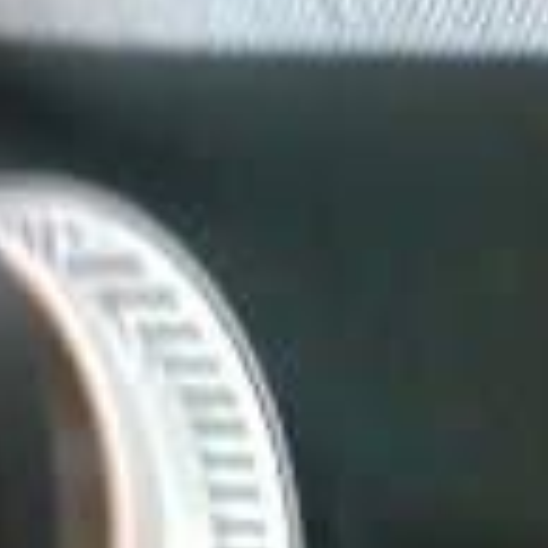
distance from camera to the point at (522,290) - 15.4in
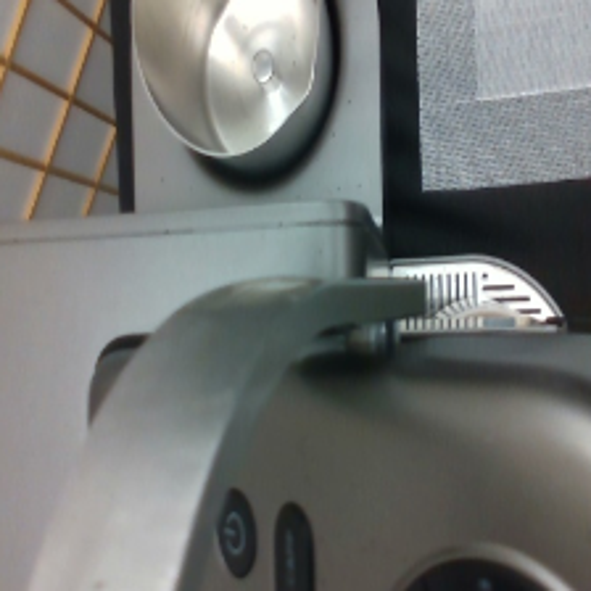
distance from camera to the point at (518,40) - 18.2in
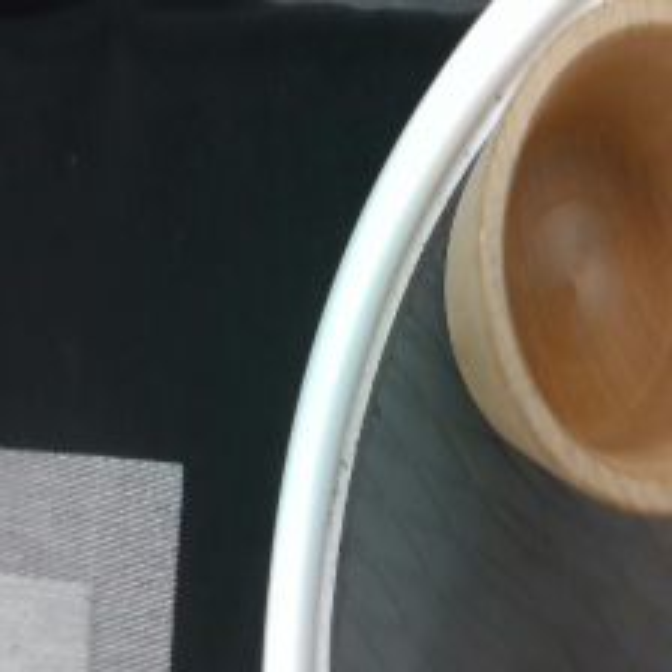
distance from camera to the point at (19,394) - 15.2in
